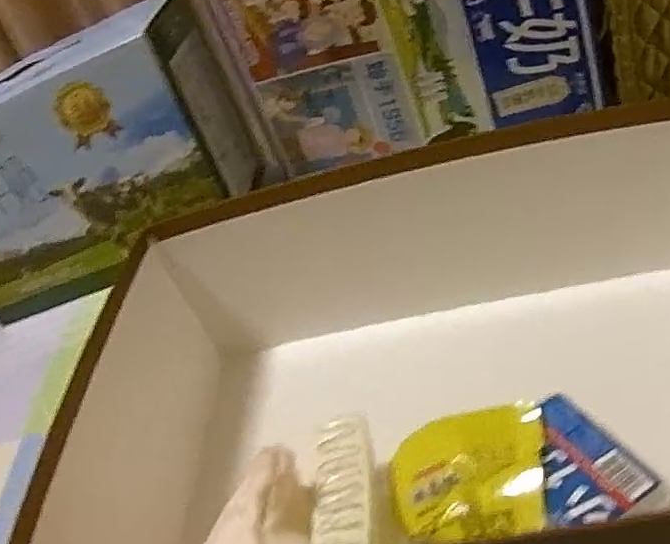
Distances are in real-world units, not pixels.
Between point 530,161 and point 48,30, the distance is 135 centimetres.
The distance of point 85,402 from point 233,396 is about 14 centimetres.
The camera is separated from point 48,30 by 144 centimetres.
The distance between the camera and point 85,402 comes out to 35 centimetres.
